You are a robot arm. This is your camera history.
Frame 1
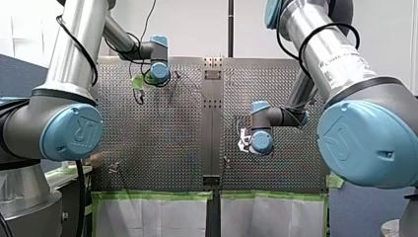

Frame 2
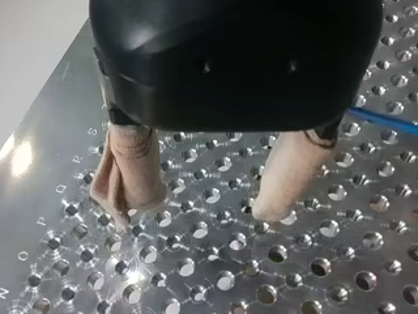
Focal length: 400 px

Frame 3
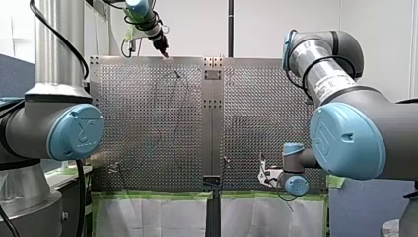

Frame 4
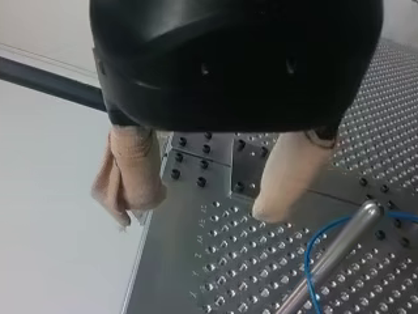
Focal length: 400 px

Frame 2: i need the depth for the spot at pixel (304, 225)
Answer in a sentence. The distance from the camera to the spot at pixel (304, 225) is 196 mm.
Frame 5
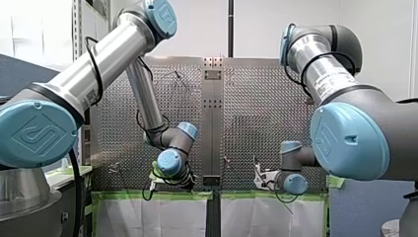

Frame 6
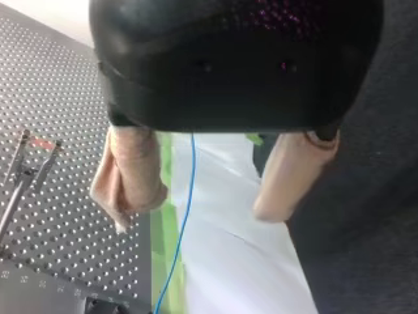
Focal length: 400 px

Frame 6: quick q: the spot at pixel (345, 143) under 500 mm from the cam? No.
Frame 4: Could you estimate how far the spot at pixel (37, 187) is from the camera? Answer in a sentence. By my estimate, the spot at pixel (37, 187) is 1092 mm from the camera.
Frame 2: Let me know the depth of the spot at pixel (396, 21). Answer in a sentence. From the lens, the spot at pixel (396, 21) is about 260 mm away.
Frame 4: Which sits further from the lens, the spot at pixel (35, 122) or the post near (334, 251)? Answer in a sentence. Depth comparison of the post near (334, 251) and the spot at pixel (35, 122): the farther is the spot at pixel (35, 122).
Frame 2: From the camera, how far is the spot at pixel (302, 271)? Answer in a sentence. The distance between the lens and the spot at pixel (302, 271) is 185 mm.
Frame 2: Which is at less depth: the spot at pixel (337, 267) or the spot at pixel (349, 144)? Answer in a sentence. Of the spot at pixel (337, 267) and the spot at pixel (349, 144), the camera is closer to the spot at pixel (337, 267).
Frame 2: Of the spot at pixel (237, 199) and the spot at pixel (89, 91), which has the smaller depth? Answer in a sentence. Of the spot at pixel (237, 199) and the spot at pixel (89, 91), the one in front from the camera's view is the spot at pixel (237, 199).
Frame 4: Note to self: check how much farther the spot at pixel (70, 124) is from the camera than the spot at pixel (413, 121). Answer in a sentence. Along the optical axis, the spot at pixel (70, 124) is offset behind the spot at pixel (413, 121) by 627 mm.
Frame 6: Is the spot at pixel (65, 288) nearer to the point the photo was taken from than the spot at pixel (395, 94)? Yes.
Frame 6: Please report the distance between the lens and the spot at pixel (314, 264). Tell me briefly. The depth of the spot at pixel (314, 264) is 775 mm.
